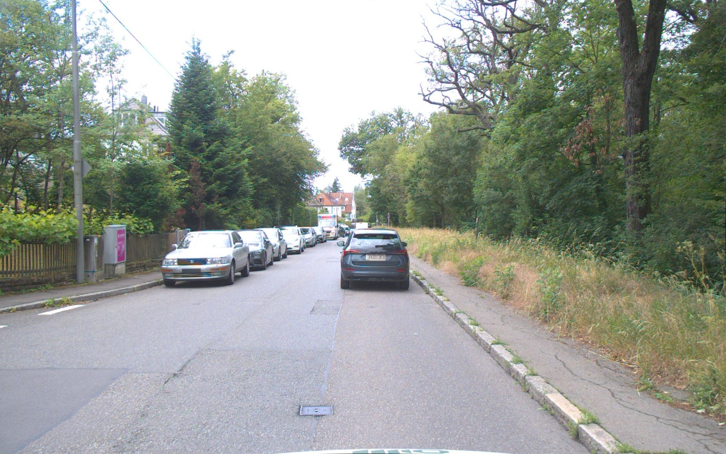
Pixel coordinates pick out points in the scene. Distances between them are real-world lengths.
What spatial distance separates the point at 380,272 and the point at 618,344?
298 inches

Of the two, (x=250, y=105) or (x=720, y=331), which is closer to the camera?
(x=720, y=331)

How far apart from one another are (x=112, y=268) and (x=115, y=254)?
378 millimetres

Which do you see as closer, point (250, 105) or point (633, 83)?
point (633, 83)

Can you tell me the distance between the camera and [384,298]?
13.5m

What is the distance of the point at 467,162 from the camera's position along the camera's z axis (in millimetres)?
41437

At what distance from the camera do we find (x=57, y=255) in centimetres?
1397

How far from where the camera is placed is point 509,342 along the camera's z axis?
7.65 meters

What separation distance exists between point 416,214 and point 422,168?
24.4 meters

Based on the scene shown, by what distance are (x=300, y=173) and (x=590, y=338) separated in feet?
136

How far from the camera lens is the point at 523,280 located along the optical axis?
38.8ft

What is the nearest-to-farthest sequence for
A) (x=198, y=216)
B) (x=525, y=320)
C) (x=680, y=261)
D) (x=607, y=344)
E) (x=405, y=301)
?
(x=607, y=344) → (x=525, y=320) → (x=405, y=301) → (x=680, y=261) → (x=198, y=216)

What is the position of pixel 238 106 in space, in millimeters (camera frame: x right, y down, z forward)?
(-9274, -7845, 43207)

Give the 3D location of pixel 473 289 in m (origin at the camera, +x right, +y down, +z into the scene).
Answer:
(2.48, 1.49, 14.41)

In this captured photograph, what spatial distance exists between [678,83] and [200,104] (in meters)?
24.1

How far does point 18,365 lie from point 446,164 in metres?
37.6

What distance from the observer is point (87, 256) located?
1522 cm

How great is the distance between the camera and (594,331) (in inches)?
306

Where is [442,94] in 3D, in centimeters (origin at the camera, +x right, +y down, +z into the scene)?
(538, -902, 4479)

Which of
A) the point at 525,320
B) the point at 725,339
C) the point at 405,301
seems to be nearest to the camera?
the point at 725,339

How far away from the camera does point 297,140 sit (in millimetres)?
50045

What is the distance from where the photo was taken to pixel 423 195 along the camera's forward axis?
51.3m

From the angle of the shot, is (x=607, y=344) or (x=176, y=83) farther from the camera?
(x=176, y=83)
